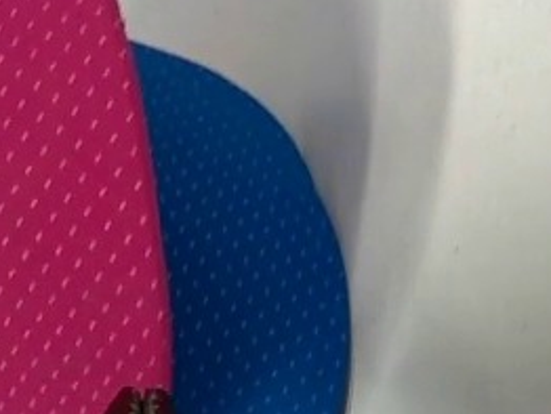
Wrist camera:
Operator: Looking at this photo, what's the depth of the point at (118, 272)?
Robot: 6.0 inches
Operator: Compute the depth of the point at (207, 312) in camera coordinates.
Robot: 6.9 inches
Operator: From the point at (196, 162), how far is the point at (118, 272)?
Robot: 1.8 inches
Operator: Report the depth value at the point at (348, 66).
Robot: 8.4 inches
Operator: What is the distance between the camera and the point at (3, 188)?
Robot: 6.0 inches
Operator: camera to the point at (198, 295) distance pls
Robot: 6.9 inches
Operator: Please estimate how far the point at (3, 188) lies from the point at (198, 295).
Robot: 1.9 inches
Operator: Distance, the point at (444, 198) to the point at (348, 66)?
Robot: 2.1 inches
